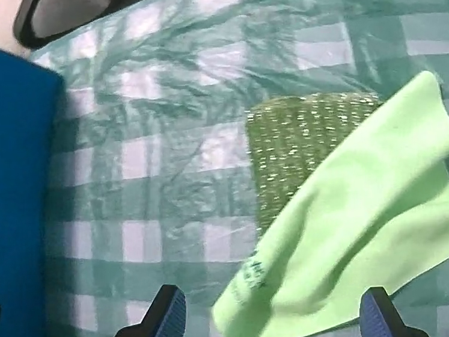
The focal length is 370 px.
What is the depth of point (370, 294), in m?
0.110
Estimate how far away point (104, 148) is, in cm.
26.8
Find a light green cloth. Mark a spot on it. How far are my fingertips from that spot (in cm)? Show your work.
Where the fingertips would meet: pixel (274, 305), depth ~ 12.9 cm
Light green cloth: pixel (378, 213), depth ~ 18.1 cm
Forward = object depth - fingertip depth = 18.1 - 12.9 = 5.2 cm
Right of the fingertips ~ 5.2 cm
Down from the fingertips ~ -3.1 cm
Distance = sqrt(forward**2 + right**2 + down**2) = sqrt(5.2**2 + 5.2**2 + (-3.1)**2) = 8.0 cm
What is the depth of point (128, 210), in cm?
25.7
